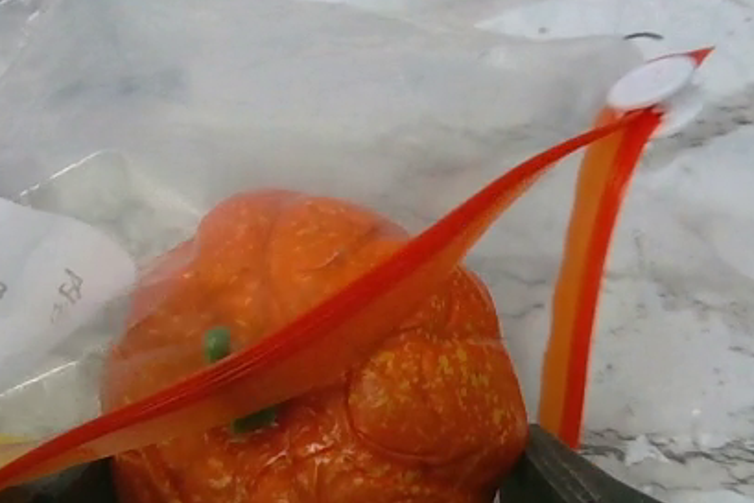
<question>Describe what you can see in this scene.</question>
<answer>A clear plastic bag with a bright orange and red closure strip lies over a pale surface with grey, marble-like markings. A lumpy orange object with yellowish flecks and green parts, resembling a pumpkin, is seen at the bottom, partly behind the strip. Dark parts, probably of the gripper, show at the bottom edge.</answer>
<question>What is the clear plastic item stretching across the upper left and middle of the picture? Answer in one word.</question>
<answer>Bag</answer>
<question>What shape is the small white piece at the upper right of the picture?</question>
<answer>It is a flat oval.</answer>
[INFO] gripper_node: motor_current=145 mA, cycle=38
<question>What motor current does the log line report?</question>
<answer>145 mA</answer>
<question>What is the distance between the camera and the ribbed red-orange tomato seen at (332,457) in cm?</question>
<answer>11.3</answer>
